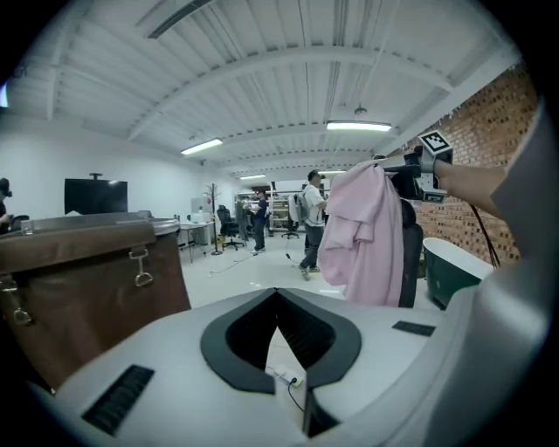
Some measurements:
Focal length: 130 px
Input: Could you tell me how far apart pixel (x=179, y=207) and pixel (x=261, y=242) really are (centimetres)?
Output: About 264.4 cm.
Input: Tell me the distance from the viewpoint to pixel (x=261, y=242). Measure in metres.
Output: Close to 3.314 m.
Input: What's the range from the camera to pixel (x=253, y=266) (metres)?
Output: I'd say 2.449 m.
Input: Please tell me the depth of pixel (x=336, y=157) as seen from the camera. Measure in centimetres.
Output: Its depth is about 398.5 cm.
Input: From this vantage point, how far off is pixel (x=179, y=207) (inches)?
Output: That's 132.0 in.
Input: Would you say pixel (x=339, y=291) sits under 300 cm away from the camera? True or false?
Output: true
